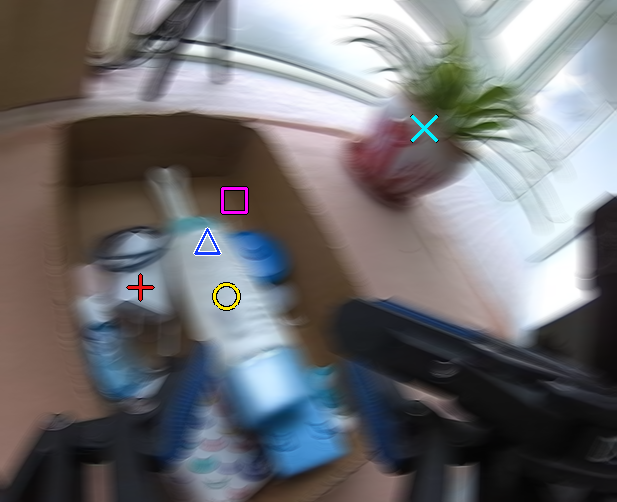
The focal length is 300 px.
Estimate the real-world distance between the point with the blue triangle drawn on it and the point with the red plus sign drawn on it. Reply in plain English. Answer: About 0.049 meters.
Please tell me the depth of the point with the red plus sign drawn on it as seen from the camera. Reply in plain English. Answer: Roughly 0.144 meters.
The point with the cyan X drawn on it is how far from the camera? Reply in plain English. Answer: Roughly 0.341 meters.
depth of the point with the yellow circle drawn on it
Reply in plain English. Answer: It's roughly 0.151 meters from the lens.
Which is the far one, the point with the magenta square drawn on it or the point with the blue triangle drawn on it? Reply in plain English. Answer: I think the point with the magenta square drawn on it.
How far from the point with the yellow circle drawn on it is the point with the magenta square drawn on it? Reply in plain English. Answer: About 0.135 meters apart.
